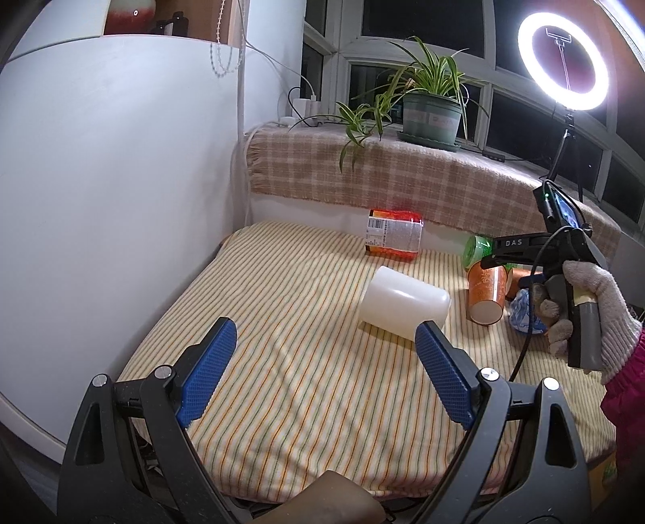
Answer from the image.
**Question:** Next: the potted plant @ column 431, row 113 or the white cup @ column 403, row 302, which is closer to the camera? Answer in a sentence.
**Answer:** Weighing the potted plant @ column 431, row 113 against the white cup @ column 403, row 302 for camera distance, the nearer is the white cup.

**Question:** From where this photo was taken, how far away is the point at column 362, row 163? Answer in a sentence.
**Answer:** From the lens, the point at column 362, row 163 is about 41.9 centimeters away.

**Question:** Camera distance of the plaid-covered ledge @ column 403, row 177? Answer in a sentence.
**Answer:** The camera is separated from the plaid-covered ledge @ column 403, row 177 by 41.0 centimeters.

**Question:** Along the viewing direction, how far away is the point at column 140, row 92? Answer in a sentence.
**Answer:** The camera sees the point at column 140, row 92 at a depth of 21.3 centimeters.

